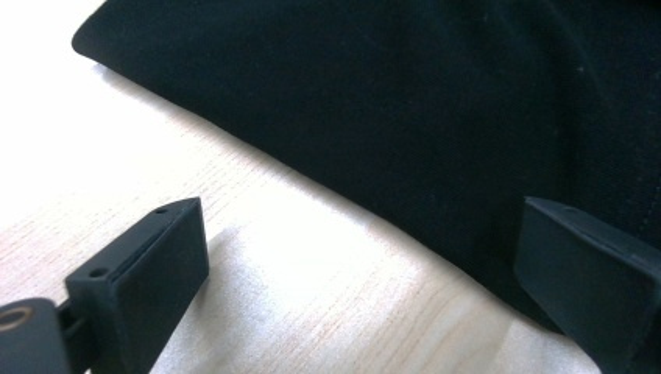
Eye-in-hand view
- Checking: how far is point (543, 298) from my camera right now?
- Its depth is about 8 cm.
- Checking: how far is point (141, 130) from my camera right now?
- Its depth is about 13 cm.
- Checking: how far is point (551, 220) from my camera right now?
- Its depth is about 7 cm.
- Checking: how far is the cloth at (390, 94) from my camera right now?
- Its depth is about 12 cm.
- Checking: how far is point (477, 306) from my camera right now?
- Its depth is about 9 cm.
